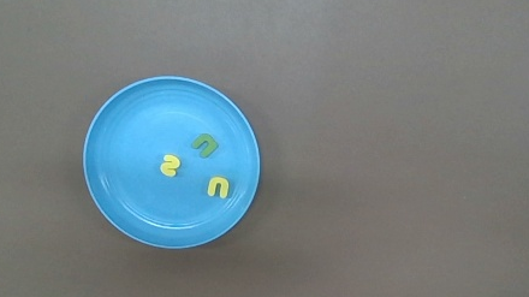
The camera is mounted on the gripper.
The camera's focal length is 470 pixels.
Before the grasp: does the blue plate at pixel (172, 148) fit within a 10 centimeters grip aperture?
No
